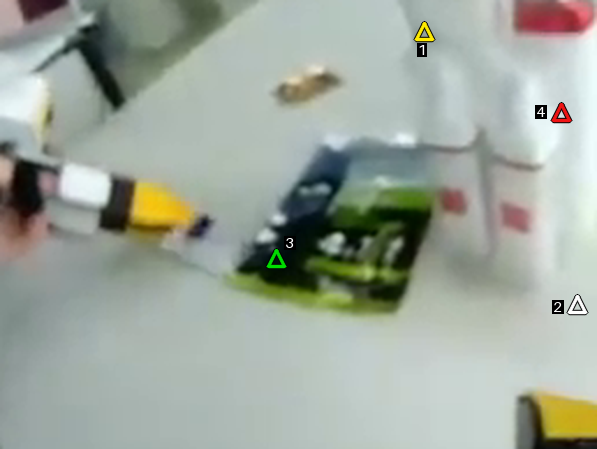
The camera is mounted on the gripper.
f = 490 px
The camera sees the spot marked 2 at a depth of 21.2 cm.
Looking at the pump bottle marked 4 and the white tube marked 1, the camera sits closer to the pump bottle.
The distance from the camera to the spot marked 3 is 31.2 cm.
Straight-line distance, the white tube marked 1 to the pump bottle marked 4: 7.5 cm.
